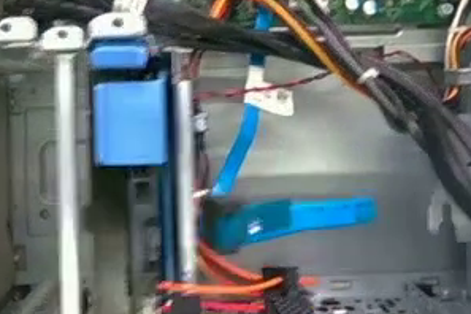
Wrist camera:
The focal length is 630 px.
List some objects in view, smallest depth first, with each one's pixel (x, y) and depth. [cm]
blue plastic latch: [126, 54], 19.6 cm
blue plastic latch: [130, 119], 20.0 cm
blue flat cable: [225, 179], 28.9 cm

